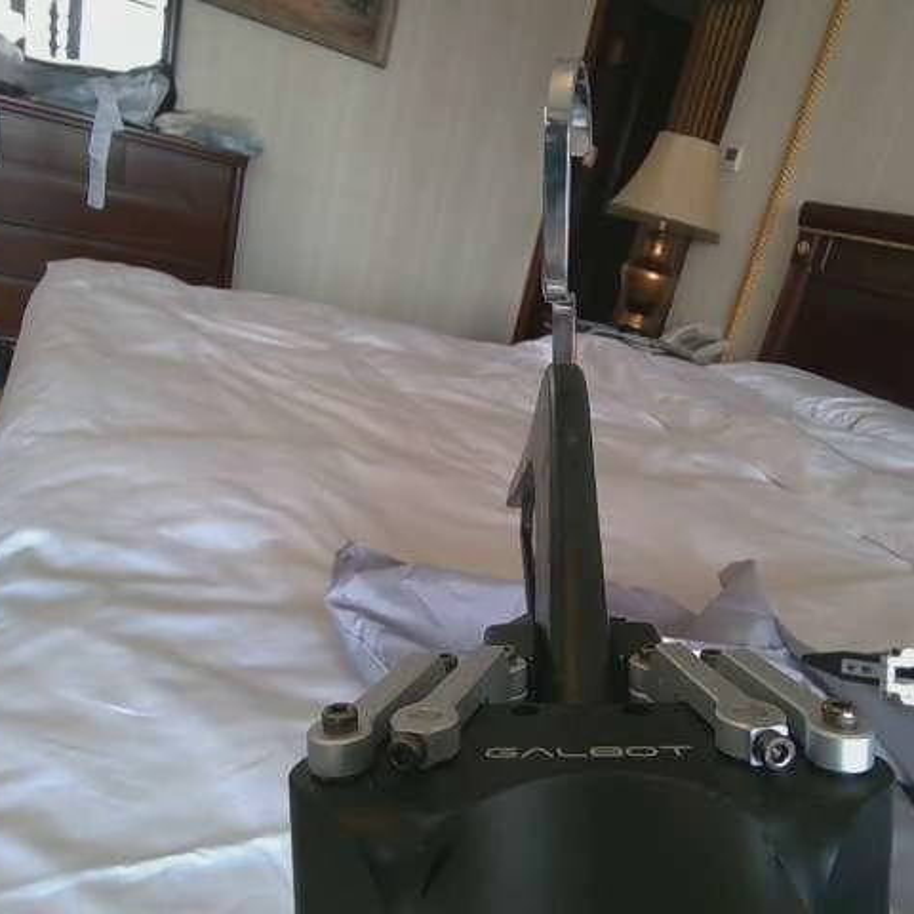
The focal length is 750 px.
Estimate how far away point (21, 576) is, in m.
0.501
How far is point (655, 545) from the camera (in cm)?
85.9
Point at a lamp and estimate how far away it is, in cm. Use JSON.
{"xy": [671, 195], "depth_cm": 267.6}
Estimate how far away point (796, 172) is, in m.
2.612
